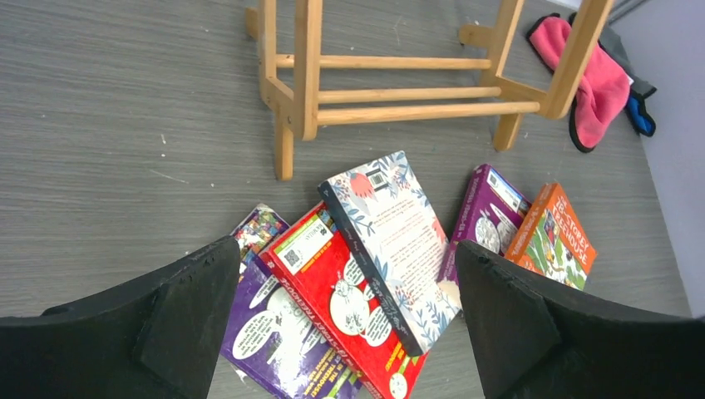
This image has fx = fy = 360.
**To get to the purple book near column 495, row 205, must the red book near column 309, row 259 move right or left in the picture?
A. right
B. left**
A.

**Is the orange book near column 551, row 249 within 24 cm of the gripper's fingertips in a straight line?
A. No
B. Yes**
A.

